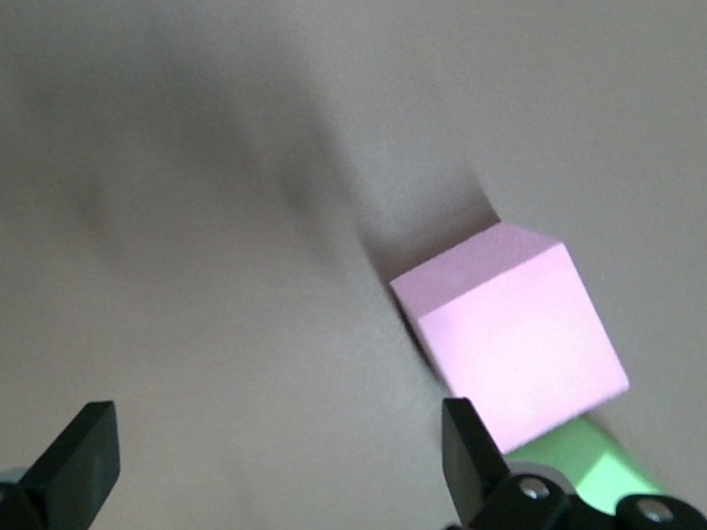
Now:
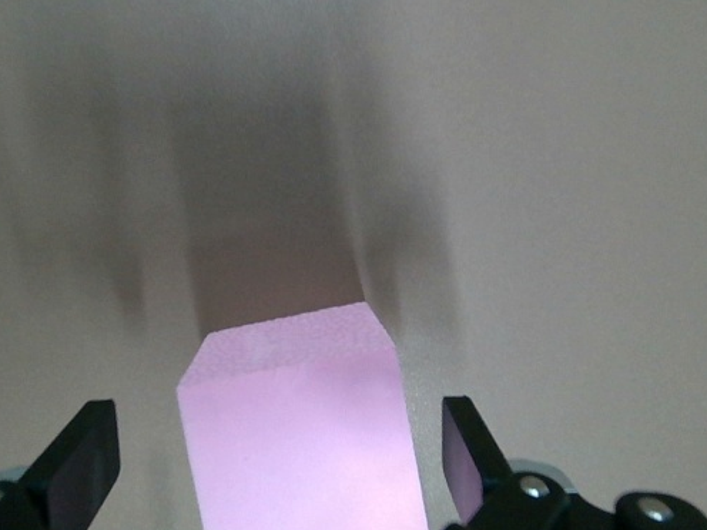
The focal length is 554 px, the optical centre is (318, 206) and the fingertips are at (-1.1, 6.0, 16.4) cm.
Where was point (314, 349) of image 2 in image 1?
[499, 264]
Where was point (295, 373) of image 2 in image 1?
[498, 284]
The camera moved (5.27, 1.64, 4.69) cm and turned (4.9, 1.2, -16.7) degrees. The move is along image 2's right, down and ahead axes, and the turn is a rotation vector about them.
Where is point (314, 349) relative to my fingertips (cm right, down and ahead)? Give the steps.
In image 1: (499, 264)
Lens distortion: small
With the camera's turn undone = (499, 264) rotated by (-4.9, -1.2, 16.7) degrees = (458, 360)
Disparity in x = 458 - 314 = 144 px
Pixels from centre = 458 - 318 = 140 px
Depth = (focal length * move right - pixels from centre * move ahead) / disparity = (554 * 5.27 - 140 * 4.69) / 144 = (2919.58 - 656.6) / 144 = 2262.98 / 144 = 15.7 cm
Right of the camera = (x - centre x) * depth / focal length = (314 - 318) * 15.7 / 554 = -0.1 cm
Down from the camera = (y - centre y) * depth / focal length = (349 - 206) * 15.7 / 554 = 4.1 cm
Offset = (right, down, depth) - fingertips = (-0.1, 4.1, 15.7) - (-1.1, 6.0, 16.4) = (1.0, -1.9, -0.7) cm
Between the fingers? no
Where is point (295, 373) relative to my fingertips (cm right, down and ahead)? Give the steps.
In image 1: (498, 284)
Lens distortion: small
With the camera's turn undone = (498, 284) rotated by (-4.9, -1.2, 16.7) degrees = (452, 380)
Disparity in x = 452 - 295 = 157 px
Pixels from centre = 452 - 318 = 134 px
Depth = (focal length * move right - pixels from centre * move ahead) / disparity = (554 * 5.27 - 134 * 4.69) / 157 = (2919.58 - 628.46) / 157 = 2291.12 / 157 = 14.6 cm
Right of the camera = (x - centre x) * depth / focal length = (295 - 318) * 14.6 / 554 = -0.6 cm
Down from the camera = (y - centre y) * depth / focal length = (373 - 206) * 14.6 / 554 = 4.4 cm
Offset = (right, down, depth) - fingertips = (-0.6, 4.4, 14.6) - (-1.1, 6.0, 16.4) = (0.5, -1.6, -1.8) cm
Between the fingers? maybe
